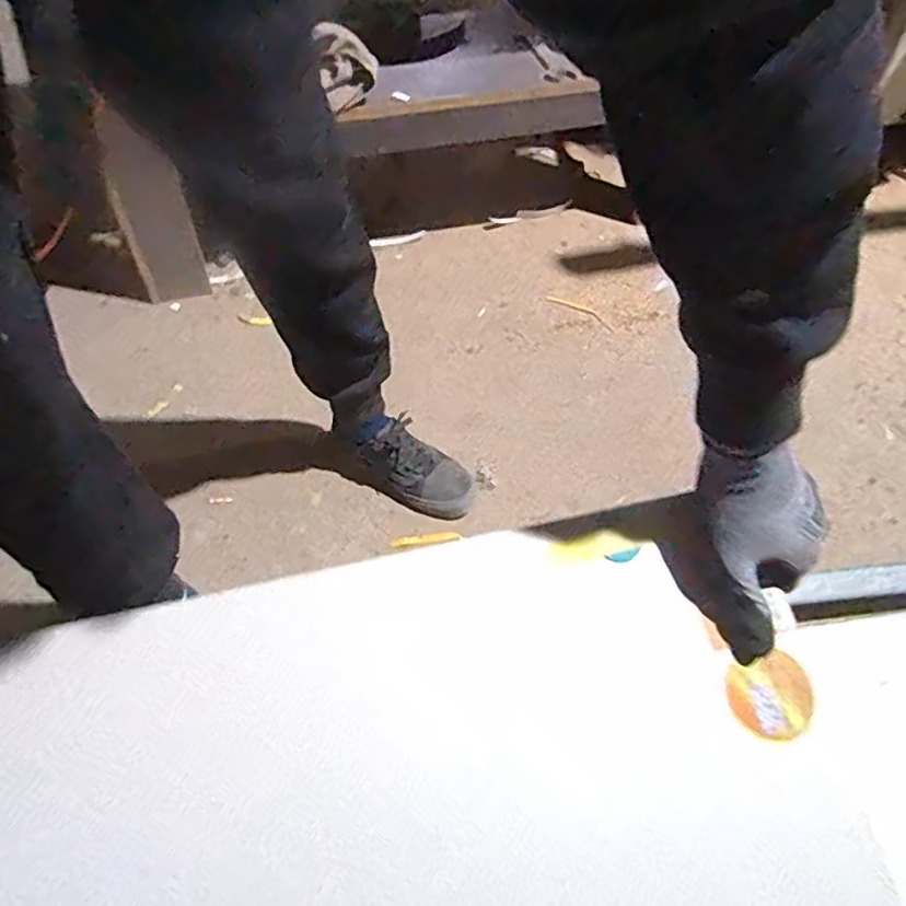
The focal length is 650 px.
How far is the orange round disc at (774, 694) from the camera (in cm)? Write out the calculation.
Opposite edges: (776, 647), (776, 741)
Actual span ≈ 6.0 cm
Apparent span = 741 - 647 = 94 px
Distance from the camera = focal length · actual span / apparent span = 650 · 6.0 / 94 = 41.5 cm
